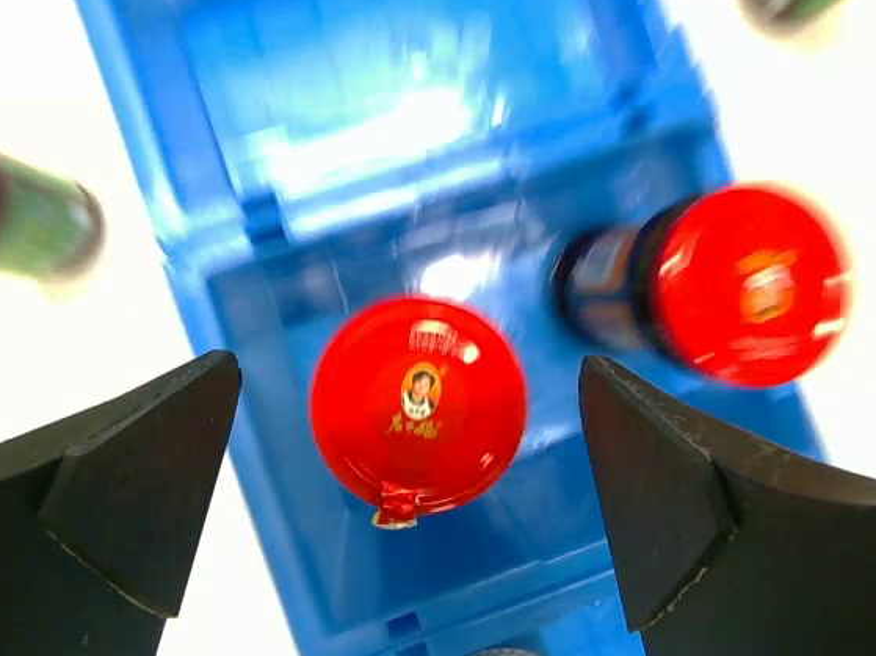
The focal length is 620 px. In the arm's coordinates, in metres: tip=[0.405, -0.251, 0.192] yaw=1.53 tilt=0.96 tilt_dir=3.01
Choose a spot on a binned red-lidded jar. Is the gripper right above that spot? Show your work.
Binned red-lidded jar: at (419, 385)
Where the gripper would land: (395, 362)
Error right in the image ≈ 0.007 m
Error up in the image ≈ -0.008 m
Image right, in the arm's axes = (cos(yaw), sin(yaw)) = (cos(1.53), sin(1.53)) = (0.041, 0.999)
Image up, in the arm's axes = (-sin(yaw), cos(yaw)) = (-0.999, 0.041)
Move = error right * image right + error up * image up = 0.007 * (0.041, 0.999) + (-0.008) * (-0.999, 0.041) = (0.008, 0.007) m
Target = tip + move = (0.405, -0.251) + (0.008, 0.007) = (0.413, -0.244) m
Length of the move = sqrt(0.008^2 + 0.007^2) = 0.011 m
Lined up (within 0.02 m)? 0.011 < 0.02, so yes
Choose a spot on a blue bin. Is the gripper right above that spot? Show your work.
Blue bin: at (370, 108)
Where the gripper would land: (395, 362)
Error right in the image ≈ -0.005 m
Error up in the image ≈ 0.128 m
Image right, in the arm's axes = (cos(yaw), sin(yaw)) = (cos(1.53), sin(1.53)) = (0.041, 0.999)
Image up, in the arm's axes = (-sin(yaw), cos(yaw)) = (-0.999, 0.041)
Move = error right * image right + error up * image up = -0.005 * (0.041, 0.999) + 0.128 * (-0.999, 0.041) = (-0.128, 0.000) m
Target = tip + move = (0.405, -0.251) + (-0.128, 0.000) = (0.277, -0.251) m
Length of the move = sqrt((-0.128)^2 + 0.000^2) = 0.128 m
Lined up (within 0.02 m)? 0.128 >= 0.02, so no
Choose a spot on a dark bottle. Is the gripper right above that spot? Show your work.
Dark bottle: at (11, 218)
Where the gripper would land: (395, 362)
Error right in the image ≈ -0.140 m
Error up in the image ≈ 0.051 m
Image right, in the arm's axes = (cos(yaw), sin(yaw)) = (cos(1.53), sin(1.53)) = (0.041, 0.999)
Image up, in the arm's axes = (-sin(yaw), cos(yaw)) = (-0.999, 0.041)
Move = error right * image right + error up * image up = -0.140 * (0.041, 0.999) + 0.051 * (-0.999, 0.041) = (-0.057, -0.138) m
Target = tip + move = (0.405, -0.251) + (-0.057, -0.138) = (0.348, -0.389) m
Length of the move = sqrt((-0.057)^2 + (-0.138)^2) = 0.149 m
Lined up (within 0.02 m)? 0.149 >= 0.02, so no
